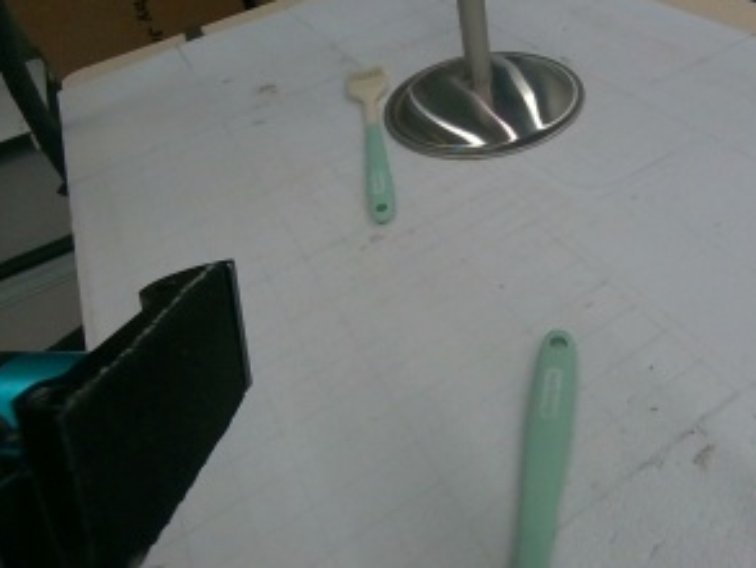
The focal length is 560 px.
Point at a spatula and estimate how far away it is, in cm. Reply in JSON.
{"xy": [370, 81], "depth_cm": 45.5}
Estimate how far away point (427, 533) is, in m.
0.20
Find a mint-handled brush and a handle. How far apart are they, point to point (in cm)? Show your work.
Mint-handled brush: at (548, 432), depth ≈ 21.9 cm
Handle: at (380, 187), depth ≈ 34.9 cm
Gap across the image ≈ 13.9 cm
Depth gap = 34.9 - 21.9 = 13.0 cm
Distance = sqrt(gap across the image^2 + depth gap^2) = sqrt(13.9^2 + 13.0^2) = 19.0 cm
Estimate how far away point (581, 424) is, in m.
0.23
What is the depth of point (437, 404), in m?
0.24
